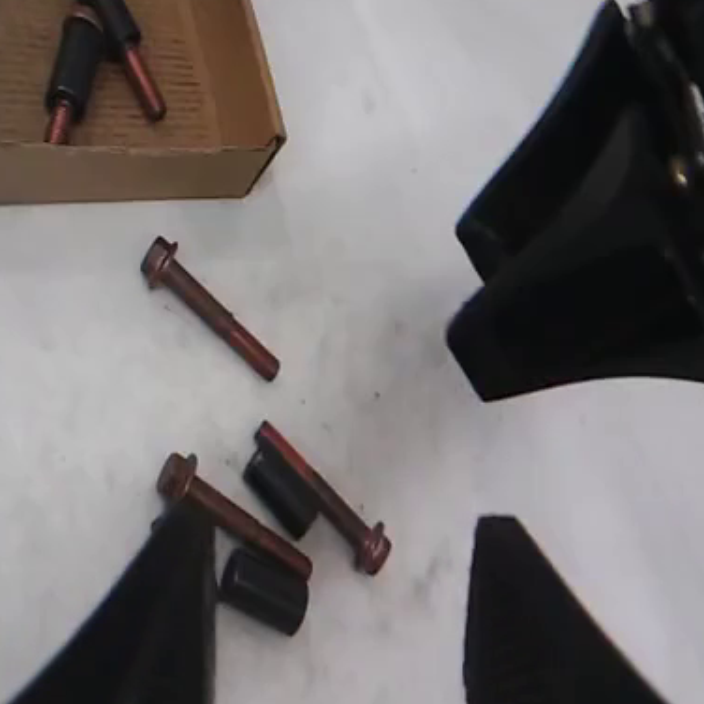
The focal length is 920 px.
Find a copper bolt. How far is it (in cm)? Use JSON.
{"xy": [161, 270], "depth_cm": 32.6}
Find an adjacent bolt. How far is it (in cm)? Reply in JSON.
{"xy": [369, 542], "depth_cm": 32.0}
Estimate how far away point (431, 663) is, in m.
0.332
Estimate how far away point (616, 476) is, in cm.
42.4
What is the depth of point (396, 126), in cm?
44.4
